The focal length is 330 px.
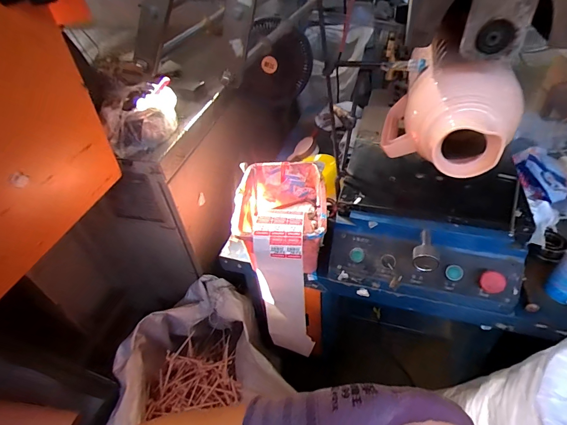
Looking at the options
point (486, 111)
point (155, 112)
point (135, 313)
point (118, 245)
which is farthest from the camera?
point (135, 313)

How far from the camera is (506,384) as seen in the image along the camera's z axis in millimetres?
545

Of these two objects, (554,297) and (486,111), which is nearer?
(486,111)

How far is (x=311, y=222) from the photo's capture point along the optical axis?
0.724m

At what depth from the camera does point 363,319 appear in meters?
0.986

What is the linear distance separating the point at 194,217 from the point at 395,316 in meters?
0.655

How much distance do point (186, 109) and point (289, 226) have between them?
34.0 cm

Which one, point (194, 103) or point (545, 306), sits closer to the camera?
point (545, 306)

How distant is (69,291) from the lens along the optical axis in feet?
2.197

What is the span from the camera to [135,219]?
0.653 metres

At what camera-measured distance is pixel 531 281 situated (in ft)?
2.091

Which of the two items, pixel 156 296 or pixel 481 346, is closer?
pixel 481 346

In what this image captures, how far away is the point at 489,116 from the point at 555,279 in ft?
1.200

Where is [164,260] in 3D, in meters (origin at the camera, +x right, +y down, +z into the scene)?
(-0.285, 0.117, 0.800)

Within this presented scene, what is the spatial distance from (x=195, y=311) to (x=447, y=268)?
0.555 meters

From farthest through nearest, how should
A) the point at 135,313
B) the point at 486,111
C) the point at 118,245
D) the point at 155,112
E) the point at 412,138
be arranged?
1. the point at 135,313
2. the point at 118,245
3. the point at 155,112
4. the point at 412,138
5. the point at 486,111

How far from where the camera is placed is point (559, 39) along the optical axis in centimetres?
34.5

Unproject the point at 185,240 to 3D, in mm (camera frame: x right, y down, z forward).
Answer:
(-217, 61, 737)

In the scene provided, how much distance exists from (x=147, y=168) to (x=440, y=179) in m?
0.554

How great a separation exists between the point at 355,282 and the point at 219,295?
320 mm

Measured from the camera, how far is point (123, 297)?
0.785 metres

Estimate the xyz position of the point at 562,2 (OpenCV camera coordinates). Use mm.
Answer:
(274, -207, 328)

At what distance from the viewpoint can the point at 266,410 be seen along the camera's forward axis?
0.283 meters
